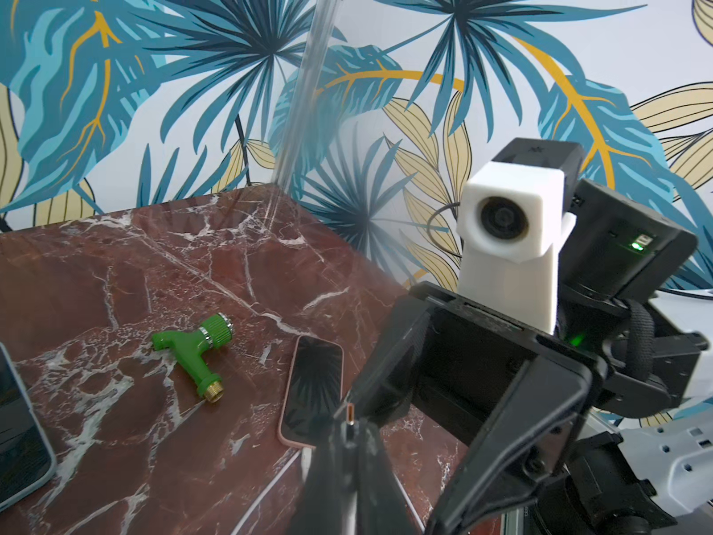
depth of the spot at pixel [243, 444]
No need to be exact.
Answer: Approx. 13 in.
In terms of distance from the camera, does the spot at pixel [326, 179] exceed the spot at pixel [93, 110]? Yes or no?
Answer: Yes.
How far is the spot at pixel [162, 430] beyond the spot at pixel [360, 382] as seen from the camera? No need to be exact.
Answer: Approx. 6 in.
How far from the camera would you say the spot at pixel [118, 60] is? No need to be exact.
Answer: Approx. 16 in.
